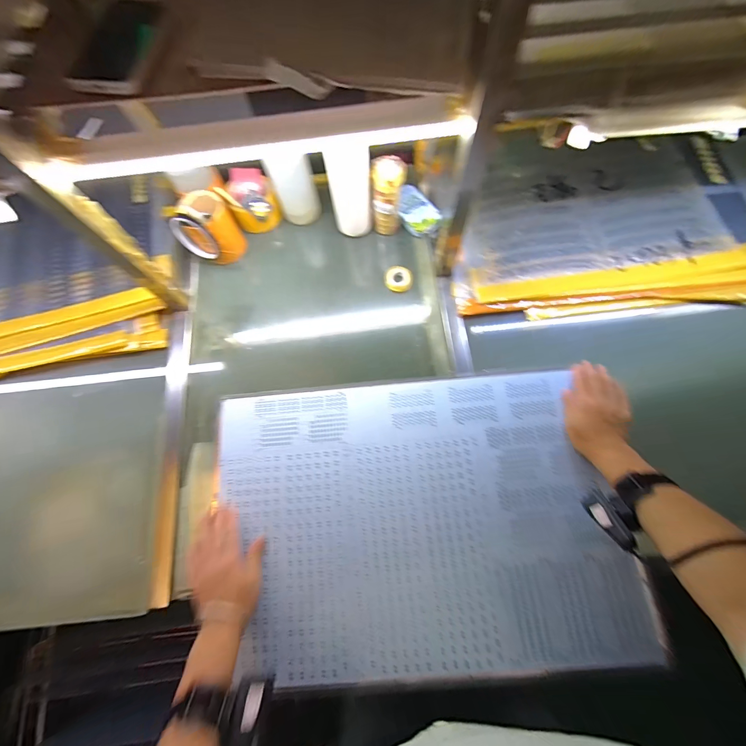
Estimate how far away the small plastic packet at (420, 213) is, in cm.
66.4
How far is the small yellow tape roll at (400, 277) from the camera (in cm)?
63.0
